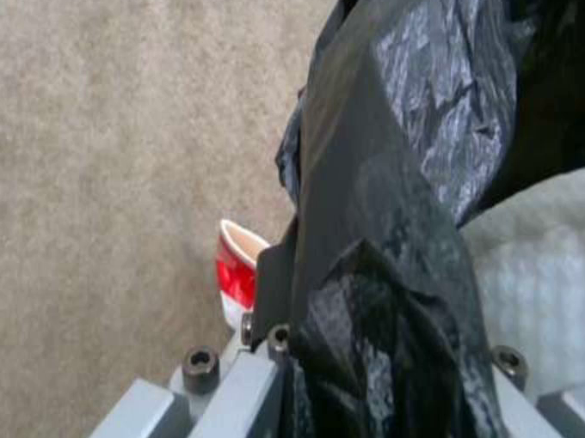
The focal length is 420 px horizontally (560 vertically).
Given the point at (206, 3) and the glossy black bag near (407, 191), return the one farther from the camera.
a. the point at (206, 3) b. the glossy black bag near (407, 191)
a
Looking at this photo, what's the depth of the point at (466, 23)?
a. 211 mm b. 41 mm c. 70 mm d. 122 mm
d
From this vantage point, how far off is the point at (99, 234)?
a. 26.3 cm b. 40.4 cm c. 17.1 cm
b
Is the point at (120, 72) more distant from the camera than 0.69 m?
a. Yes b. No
b
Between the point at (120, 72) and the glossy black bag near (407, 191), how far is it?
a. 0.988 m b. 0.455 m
b
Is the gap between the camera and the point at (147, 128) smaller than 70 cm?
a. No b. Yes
b
